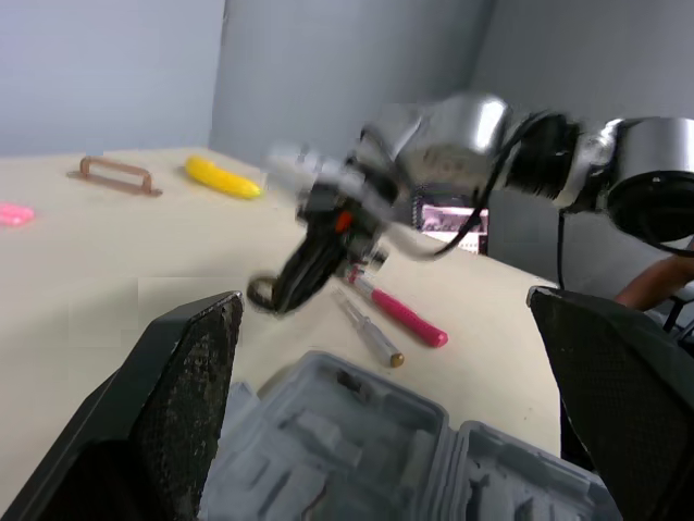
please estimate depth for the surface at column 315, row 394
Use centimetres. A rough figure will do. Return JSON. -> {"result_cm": 30}
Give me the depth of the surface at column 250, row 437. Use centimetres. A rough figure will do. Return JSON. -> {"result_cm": 26}
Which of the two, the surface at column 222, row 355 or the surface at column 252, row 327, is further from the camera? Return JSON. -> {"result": "surface at column 252, row 327"}
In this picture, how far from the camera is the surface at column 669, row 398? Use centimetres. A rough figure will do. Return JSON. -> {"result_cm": 6}
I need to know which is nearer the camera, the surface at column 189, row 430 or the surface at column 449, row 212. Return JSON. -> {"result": "surface at column 189, row 430"}
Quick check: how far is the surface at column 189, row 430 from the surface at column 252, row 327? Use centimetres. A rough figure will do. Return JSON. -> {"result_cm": 31}
